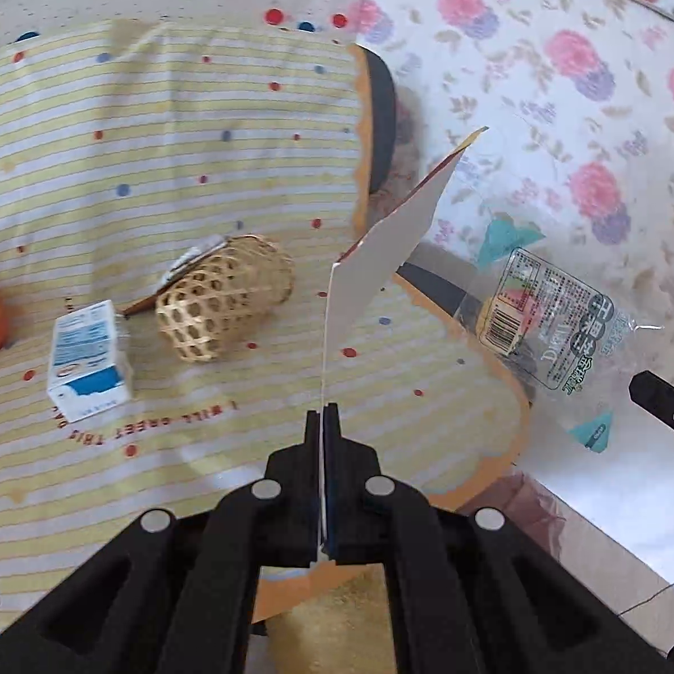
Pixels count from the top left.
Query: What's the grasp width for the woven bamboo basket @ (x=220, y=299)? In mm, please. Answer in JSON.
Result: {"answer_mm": 80}
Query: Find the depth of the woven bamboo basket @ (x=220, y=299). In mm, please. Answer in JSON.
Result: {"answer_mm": 274}
